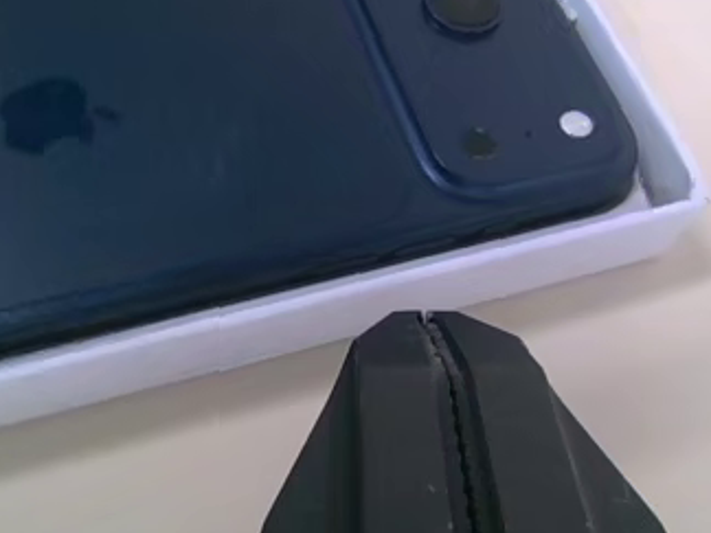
Judging from the image, how far is pixel (x=674, y=246) from pixel (x=488, y=14) in millimeters?
56mm
How far into the scene is pixel (x=488, y=14), counting from the camera in millimeters?
162mm
Estimate how far from the lens pixel (x=461, y=400) is. (in millimeters)
75mm
Is distance camera to pixel (x=674, y=246) smaller than 110mm? True or false?
False
So which is further, pixel (x=635, y=183) or pixel (x=486, y=409)?
Pixel (x=635, y=183)
